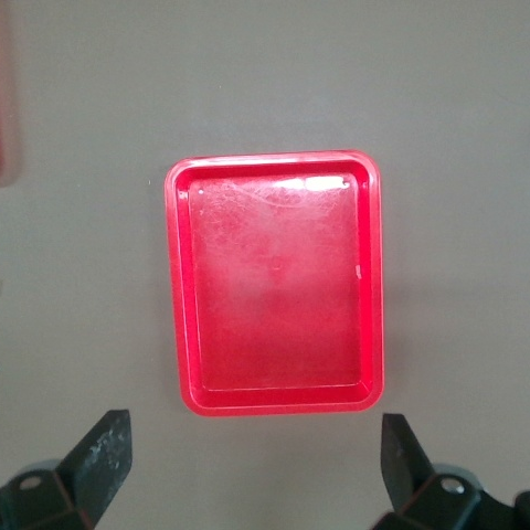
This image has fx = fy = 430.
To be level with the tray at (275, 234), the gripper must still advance 0.405 meters.
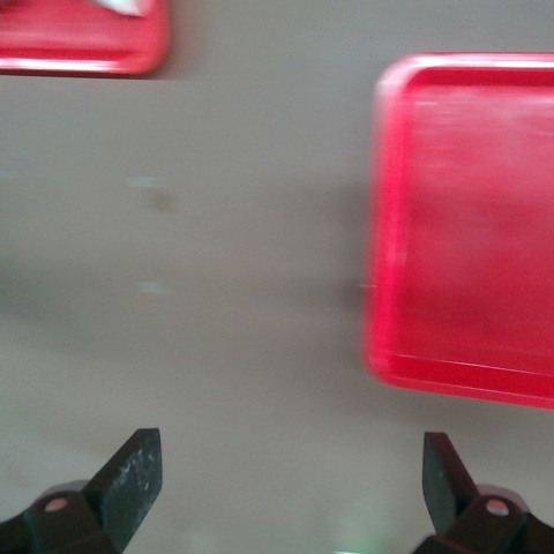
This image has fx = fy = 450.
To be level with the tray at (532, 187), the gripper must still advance 0.272 meters.
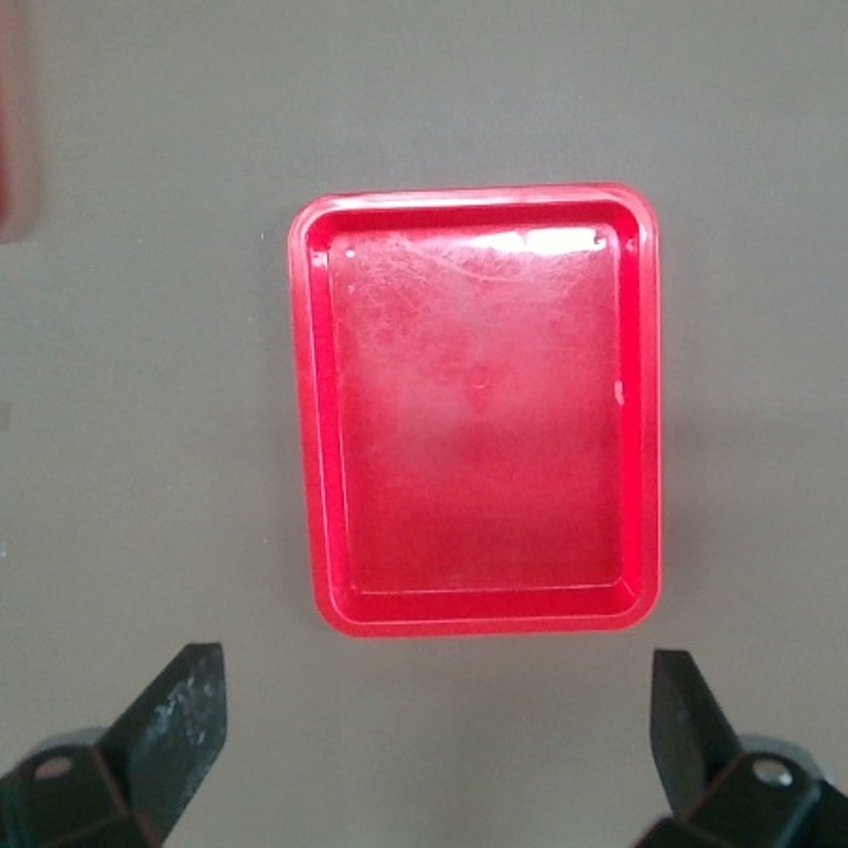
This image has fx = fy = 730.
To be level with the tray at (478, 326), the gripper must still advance 0.402 meters.
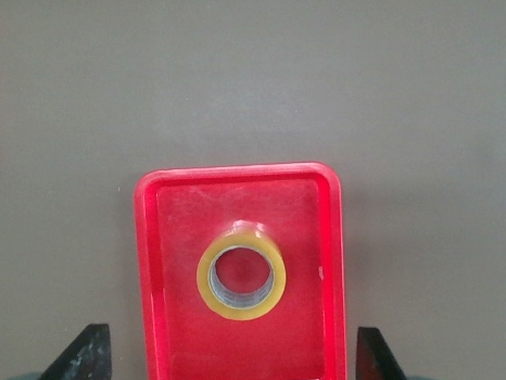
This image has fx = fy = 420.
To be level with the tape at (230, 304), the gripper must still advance 0.360 meters.
